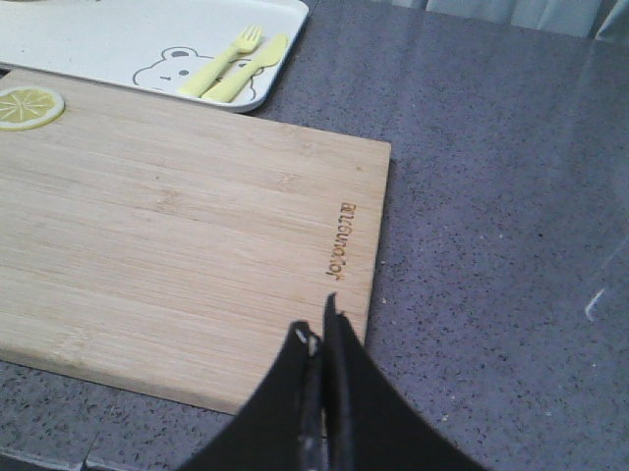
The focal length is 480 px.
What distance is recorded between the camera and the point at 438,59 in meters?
0.563

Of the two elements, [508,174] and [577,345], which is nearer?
[577,345]

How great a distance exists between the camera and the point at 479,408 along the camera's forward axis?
25.9cm

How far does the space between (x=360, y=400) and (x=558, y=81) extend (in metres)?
0.577

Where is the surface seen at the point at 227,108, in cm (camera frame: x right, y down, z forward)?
(-7.2, -9.9, 41.6)

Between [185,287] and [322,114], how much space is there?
239mm

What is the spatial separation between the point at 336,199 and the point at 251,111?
15.1cm

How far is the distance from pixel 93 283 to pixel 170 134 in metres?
0.146

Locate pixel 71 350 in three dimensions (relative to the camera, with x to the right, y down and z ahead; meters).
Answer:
(-0.119, 0.063, 0.242)

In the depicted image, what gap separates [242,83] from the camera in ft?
1.511

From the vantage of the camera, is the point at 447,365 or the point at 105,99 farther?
the point at 105,99

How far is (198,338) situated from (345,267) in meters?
0.097

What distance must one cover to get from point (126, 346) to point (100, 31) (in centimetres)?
39.7

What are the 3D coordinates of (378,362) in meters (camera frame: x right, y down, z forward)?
(0.038, 0.078, 0.272)

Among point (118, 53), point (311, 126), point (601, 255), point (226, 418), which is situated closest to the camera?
point (226, 418)

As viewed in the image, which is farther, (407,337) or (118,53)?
(118,53)

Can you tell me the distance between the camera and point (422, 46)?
1.912ft

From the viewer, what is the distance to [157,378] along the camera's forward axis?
236 mm

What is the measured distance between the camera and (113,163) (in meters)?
0.343

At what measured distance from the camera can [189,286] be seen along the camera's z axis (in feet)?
0.901

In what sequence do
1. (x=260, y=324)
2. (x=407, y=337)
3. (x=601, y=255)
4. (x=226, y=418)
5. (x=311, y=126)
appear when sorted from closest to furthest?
(x=226, y=418) → (x=260, y=324) → (x=407, y=337) → (x=601, y=255) → (x=311, y=126)

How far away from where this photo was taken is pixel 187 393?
9.27 inches

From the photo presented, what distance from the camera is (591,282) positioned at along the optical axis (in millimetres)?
333
